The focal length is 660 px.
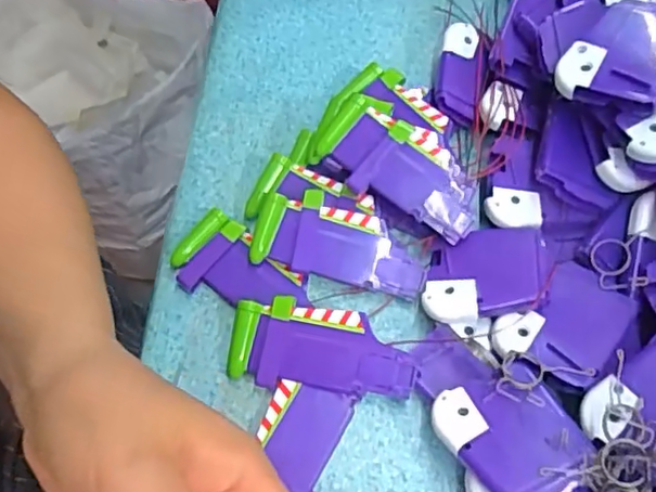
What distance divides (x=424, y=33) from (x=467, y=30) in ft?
0.136

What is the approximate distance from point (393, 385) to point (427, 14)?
0.248m

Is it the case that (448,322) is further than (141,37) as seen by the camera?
No

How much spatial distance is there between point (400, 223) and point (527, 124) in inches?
3.52

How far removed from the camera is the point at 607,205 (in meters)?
0.336

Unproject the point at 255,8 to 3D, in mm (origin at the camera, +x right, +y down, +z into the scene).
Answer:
(-48, -157, 435)

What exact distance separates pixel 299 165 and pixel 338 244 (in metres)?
0.052

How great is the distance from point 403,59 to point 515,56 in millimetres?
77

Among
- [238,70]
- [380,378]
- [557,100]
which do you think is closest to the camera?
[380,378]

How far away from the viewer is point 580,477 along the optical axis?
0.268 metres

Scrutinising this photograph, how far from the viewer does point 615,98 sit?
312 mm

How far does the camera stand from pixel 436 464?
0.311 metres

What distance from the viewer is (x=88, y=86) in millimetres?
863

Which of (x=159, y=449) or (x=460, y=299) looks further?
(x=460, y=299)

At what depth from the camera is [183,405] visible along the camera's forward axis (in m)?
0.241

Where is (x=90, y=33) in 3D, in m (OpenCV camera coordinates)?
(-0.338, -0.304, 0.944)

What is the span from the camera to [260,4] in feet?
1.432

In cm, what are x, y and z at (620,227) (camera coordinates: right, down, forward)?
(15.0, -1.0, 33.7)

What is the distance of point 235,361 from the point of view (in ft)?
1.084

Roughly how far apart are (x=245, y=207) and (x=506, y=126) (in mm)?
151

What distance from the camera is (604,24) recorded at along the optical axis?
32.6cm

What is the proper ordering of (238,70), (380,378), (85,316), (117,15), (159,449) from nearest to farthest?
(159,449) → (85,316) → (380,378) → (238,70) → (117,15)

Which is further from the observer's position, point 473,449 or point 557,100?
point 557,100
